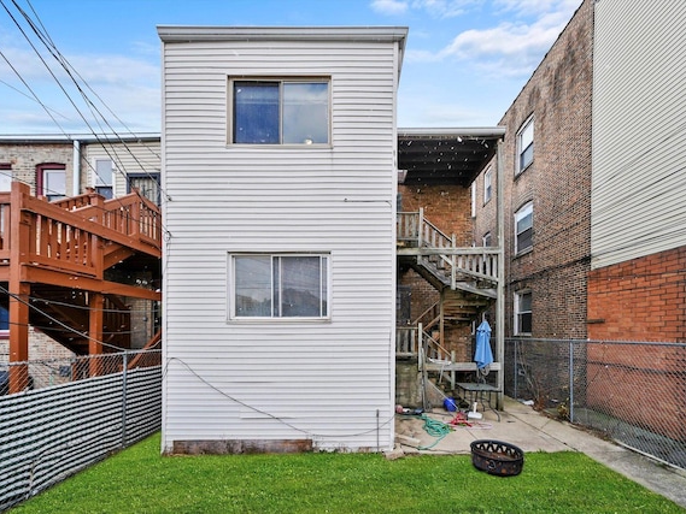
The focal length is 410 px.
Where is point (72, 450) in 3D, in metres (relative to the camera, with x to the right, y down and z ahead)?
(-3.56, 2.56, 5.47)

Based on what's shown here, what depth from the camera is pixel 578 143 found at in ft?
31.7

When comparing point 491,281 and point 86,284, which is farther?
point 491,281

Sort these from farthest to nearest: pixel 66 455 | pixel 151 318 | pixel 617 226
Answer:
1. pixel 151 318
2. pixel 617 226
3. pixel 66 455

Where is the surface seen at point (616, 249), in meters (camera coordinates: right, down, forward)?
(5.56, -0.15, 8.13)

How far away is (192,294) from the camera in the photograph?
20.9 ft

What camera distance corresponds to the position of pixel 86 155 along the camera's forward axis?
1179cm

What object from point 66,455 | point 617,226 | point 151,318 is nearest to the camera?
point 66,455

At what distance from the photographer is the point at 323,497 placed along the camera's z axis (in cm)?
472

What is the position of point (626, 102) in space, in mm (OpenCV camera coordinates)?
(5637, -3069, 7960)

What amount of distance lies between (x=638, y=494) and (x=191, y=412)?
6.04 m

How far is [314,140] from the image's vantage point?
6.63 meters

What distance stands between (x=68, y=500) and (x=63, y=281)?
146 inches

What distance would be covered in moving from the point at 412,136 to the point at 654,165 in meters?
4.48

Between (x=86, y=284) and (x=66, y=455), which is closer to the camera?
(x=66, y=455)

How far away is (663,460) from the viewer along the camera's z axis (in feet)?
18.9

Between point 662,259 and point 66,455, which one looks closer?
point 66,455

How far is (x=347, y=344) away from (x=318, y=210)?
216cm

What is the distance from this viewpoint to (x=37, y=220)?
256 inches

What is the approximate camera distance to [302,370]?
6299 millimetres

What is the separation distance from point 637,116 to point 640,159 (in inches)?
34.0

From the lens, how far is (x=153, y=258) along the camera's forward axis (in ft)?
34.7

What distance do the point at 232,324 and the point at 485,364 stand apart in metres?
5.40
